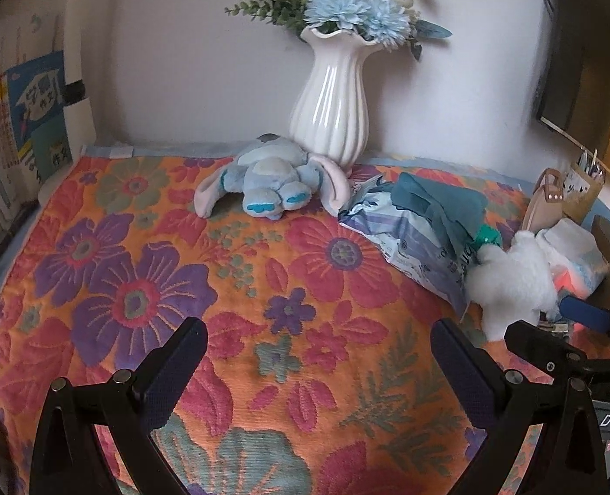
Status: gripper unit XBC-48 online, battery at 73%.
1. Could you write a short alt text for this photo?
A robot gripper reaches over a bright floral cloth with soft toys and a vase of flowers at the back.
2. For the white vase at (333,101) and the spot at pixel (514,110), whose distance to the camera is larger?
spot at pixel (514,110)
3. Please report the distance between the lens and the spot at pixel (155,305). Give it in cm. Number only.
15.7
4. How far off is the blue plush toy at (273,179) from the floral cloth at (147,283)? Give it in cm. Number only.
12.6
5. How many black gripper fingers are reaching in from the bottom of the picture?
Two gripper fingers
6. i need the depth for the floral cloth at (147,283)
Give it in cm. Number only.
16.9
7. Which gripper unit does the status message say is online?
The unit reported online is XBC-48.
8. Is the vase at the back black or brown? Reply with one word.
White
